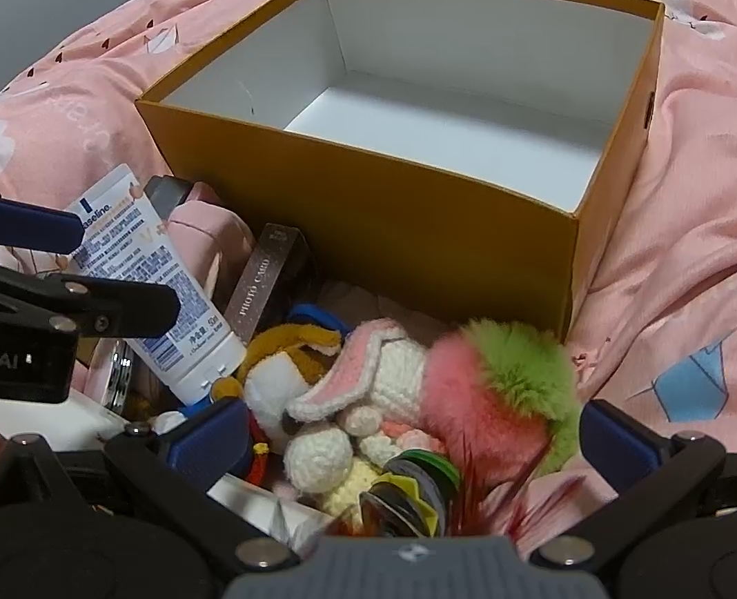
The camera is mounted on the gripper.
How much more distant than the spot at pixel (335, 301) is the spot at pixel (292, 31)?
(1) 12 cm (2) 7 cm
(2)
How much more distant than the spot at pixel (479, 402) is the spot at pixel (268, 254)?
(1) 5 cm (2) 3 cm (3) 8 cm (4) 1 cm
(3)
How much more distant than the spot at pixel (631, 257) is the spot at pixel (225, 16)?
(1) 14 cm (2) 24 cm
(2)
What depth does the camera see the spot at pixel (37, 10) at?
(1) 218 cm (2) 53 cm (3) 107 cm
(3)
